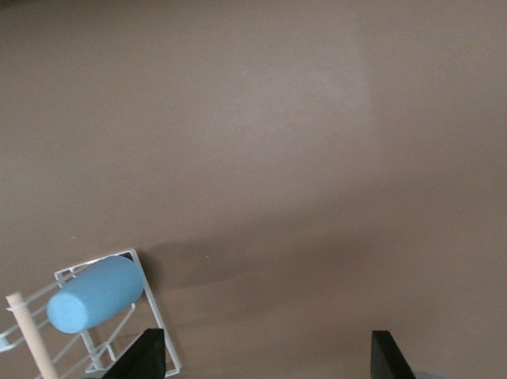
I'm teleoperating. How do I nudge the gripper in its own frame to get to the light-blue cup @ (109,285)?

239 mm left; 76 mm down; 305 mm forward

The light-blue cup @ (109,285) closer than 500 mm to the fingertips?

Yes

